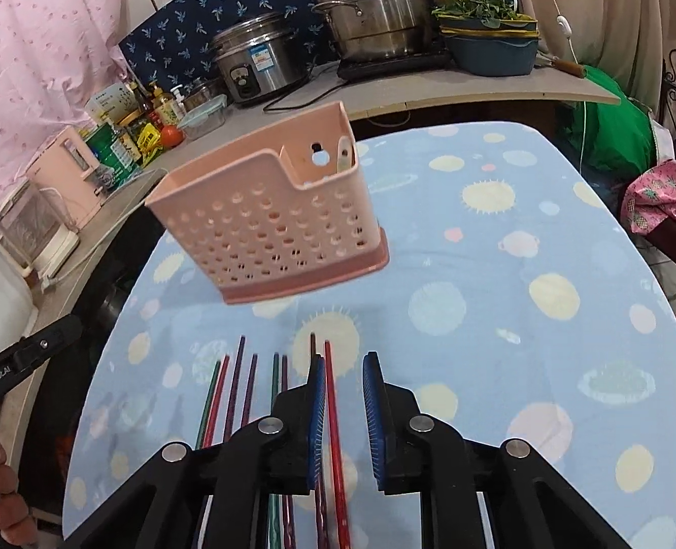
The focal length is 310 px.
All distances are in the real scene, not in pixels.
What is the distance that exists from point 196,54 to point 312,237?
1154 mm

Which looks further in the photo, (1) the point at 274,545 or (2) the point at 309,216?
(2) the point at 309,216

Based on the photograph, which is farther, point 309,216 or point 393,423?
point 309,216

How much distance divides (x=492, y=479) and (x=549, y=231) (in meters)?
0.277

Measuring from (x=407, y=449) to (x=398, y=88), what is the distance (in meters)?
0.670

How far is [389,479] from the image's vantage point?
6.2 centimetres

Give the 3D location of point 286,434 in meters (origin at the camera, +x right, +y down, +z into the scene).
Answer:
(-0.013, 0.041, 0.073)

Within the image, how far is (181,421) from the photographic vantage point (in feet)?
0.817

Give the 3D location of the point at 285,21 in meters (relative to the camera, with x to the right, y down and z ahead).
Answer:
(-0.154, -0.734, 0.682)

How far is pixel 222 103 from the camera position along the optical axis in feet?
2.425

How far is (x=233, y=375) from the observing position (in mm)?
268

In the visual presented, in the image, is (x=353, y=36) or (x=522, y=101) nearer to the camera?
(x=522, y=101)

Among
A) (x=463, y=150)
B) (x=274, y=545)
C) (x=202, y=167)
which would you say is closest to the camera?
(x=274, y=545)

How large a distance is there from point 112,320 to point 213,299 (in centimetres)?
44.3

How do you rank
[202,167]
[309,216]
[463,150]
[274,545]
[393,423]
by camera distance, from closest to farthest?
[393,423], [274,545], [309,216], [202,167], [463,150]

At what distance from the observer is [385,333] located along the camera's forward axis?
24.7 cm

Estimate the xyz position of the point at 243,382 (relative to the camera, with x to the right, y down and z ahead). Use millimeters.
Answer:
(-85, 95, 259)

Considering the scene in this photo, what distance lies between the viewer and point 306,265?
0.940 ft

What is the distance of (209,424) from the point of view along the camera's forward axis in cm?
23.9

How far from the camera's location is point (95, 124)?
79.0 cm

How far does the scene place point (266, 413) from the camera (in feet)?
0.763

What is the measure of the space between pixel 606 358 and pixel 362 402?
19.2 cm

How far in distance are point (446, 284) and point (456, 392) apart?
96 millimetres
